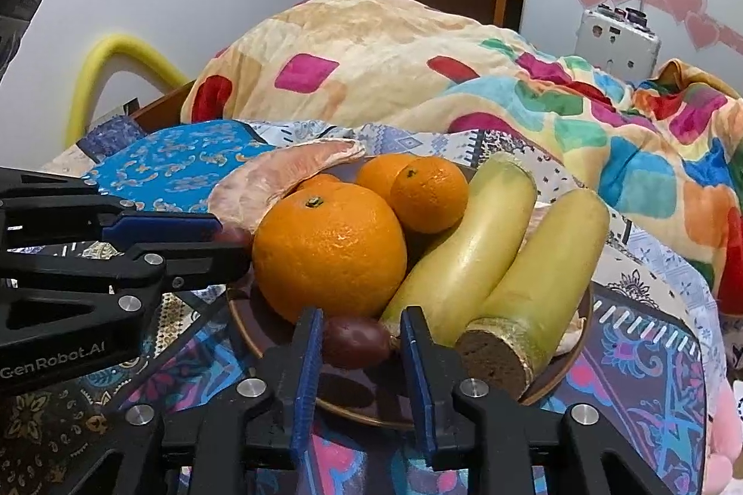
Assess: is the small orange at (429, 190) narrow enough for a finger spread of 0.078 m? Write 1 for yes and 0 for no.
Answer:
1
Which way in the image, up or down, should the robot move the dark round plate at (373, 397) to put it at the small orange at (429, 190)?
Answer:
Up
